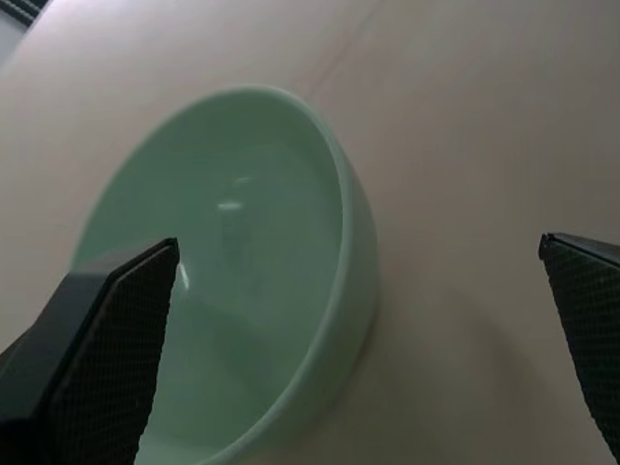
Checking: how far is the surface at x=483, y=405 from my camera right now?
That's 15.6 centimetres.

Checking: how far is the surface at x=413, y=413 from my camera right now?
That's 16.8 centimetres.

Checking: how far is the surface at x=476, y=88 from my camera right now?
That's 21.2 centimetres.

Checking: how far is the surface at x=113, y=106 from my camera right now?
That's 40.7 centimetres.

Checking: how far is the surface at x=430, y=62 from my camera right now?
That's 23.2 centimetres.

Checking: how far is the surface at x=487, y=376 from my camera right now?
That's 15.9 centimetres.

